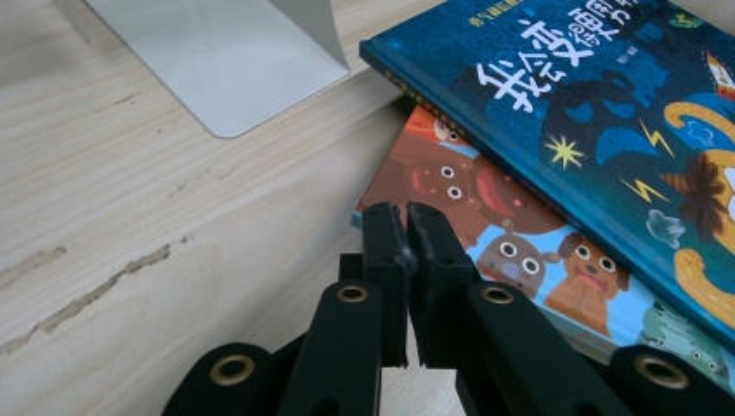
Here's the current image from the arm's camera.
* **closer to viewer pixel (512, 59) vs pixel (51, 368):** Pixel (51, 368).
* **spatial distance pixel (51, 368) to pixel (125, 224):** 5.4cm.
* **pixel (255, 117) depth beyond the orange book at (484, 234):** 4.9cm.
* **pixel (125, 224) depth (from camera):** 15.1cm.
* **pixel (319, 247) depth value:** 16.1cm.
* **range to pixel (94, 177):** 15.8cm.
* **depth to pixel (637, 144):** 16.9cm.
